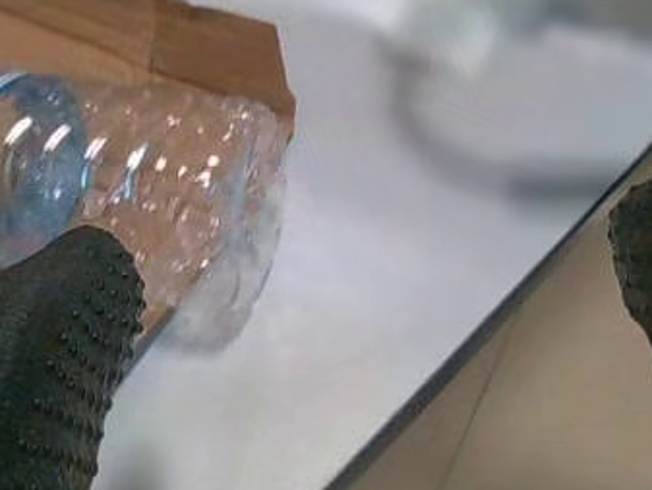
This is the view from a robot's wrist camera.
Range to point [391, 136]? It's 9.2 in away.
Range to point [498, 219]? It's 8.7 in away.
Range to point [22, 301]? It's 2.9 in away.
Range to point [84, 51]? It's 9.8 in away.
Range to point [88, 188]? It's 7.2 in away.
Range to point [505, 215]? It's 8.7 in away.
